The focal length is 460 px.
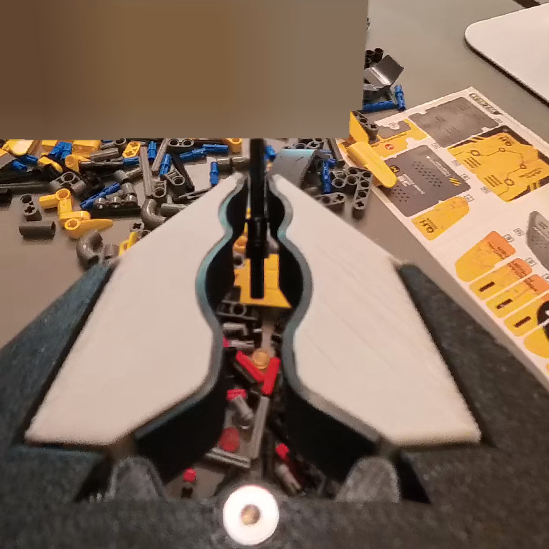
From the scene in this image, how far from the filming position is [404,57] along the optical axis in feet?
1.123

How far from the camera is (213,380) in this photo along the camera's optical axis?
0.243 feet

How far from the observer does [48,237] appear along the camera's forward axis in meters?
0.232

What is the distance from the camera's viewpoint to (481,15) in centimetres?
38.4

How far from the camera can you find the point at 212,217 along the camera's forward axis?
11.0 centimetres

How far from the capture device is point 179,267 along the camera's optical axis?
0.312 ft

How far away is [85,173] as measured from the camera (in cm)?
24.9

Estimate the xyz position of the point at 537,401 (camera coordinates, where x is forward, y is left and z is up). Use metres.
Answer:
(0.073, -0.039, -0.018)

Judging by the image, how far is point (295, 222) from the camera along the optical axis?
109 millimetres

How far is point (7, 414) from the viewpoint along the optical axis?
6.9cm
